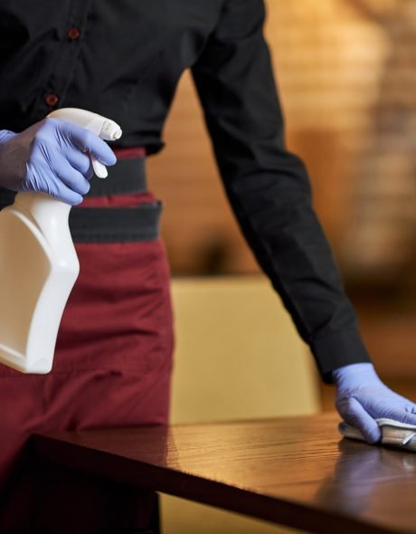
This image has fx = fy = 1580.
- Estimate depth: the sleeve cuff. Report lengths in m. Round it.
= 2.3
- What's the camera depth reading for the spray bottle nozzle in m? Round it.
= 2.1
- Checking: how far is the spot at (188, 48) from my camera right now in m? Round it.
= 2.4
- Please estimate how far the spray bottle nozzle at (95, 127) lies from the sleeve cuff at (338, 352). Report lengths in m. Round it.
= 0.5
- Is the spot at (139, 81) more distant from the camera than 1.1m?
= yep
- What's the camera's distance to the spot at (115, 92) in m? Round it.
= 2.3
